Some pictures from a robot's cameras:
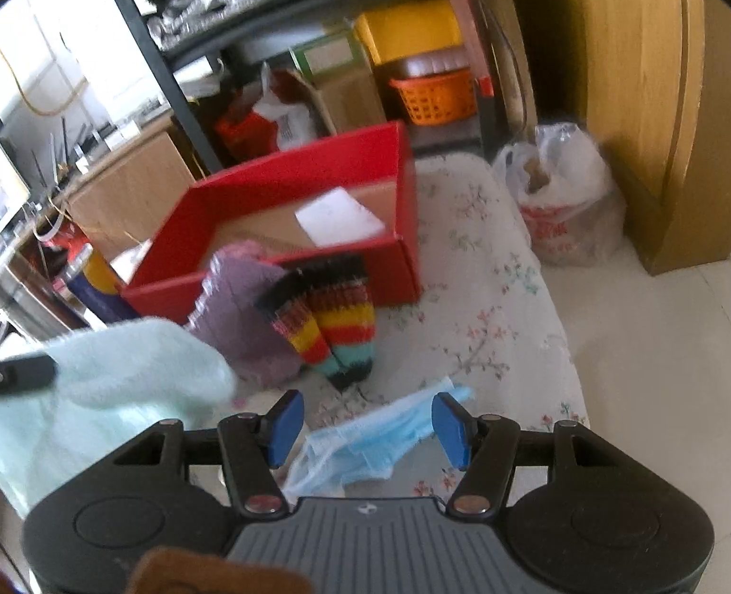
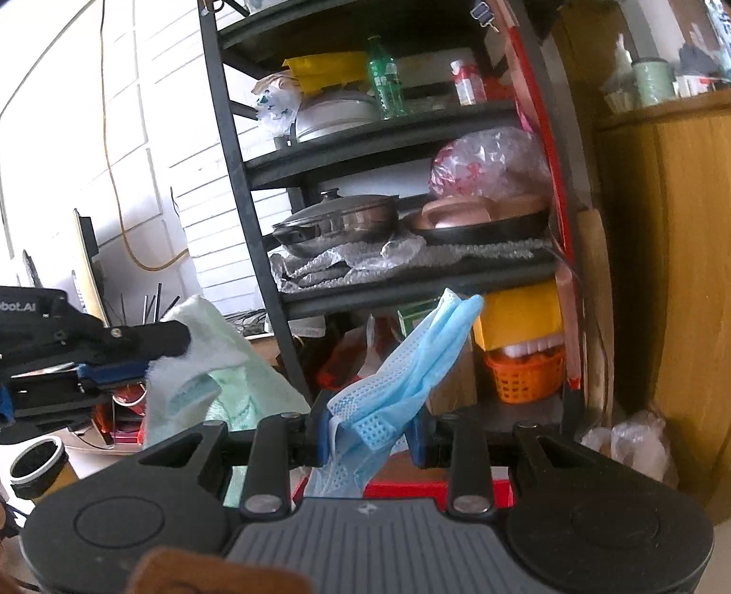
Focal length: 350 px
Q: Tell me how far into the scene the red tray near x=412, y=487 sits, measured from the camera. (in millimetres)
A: 384 millimetres
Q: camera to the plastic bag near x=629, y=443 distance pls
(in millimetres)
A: 453 millimetres
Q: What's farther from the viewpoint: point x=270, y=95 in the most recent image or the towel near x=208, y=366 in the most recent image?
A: point x=270, y=95 in the most recent image
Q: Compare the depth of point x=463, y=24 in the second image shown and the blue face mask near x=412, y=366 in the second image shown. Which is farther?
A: point x=463, y=24 in the second image shown
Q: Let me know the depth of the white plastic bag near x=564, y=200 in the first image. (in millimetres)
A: 381 millimetres
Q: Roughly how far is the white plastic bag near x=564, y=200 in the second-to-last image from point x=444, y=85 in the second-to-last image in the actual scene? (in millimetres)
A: 424 millimetres
